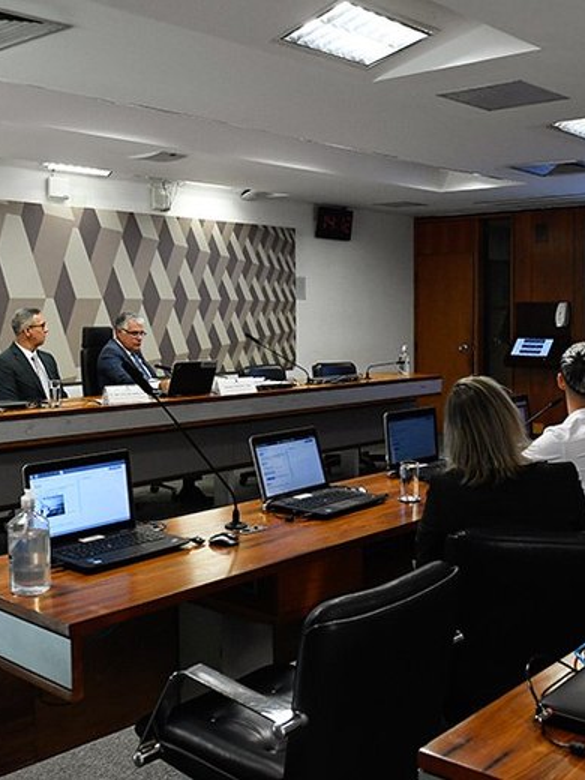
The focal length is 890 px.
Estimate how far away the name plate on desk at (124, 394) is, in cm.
547.7
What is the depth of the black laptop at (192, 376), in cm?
588.3
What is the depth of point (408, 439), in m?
4.07
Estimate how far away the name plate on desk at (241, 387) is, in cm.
606.6
